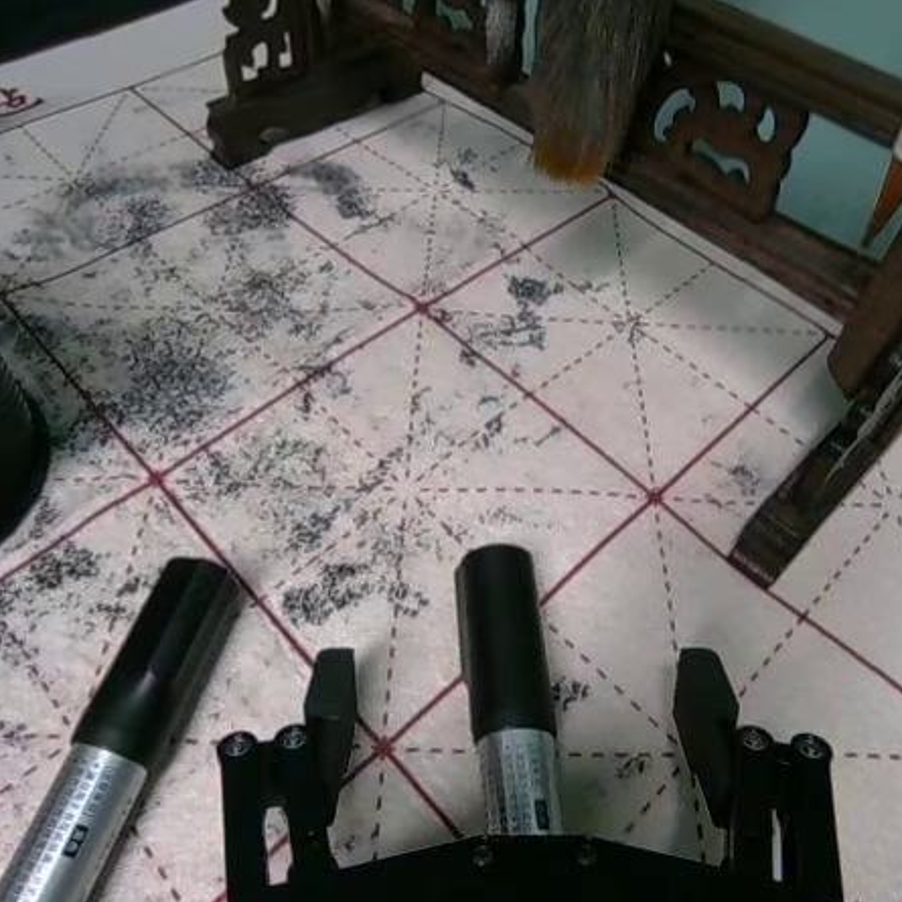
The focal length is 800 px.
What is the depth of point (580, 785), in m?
0.180
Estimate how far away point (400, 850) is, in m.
0.170
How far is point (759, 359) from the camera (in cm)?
26.7
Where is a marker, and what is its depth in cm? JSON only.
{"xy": [163, 665], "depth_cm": 17.5}
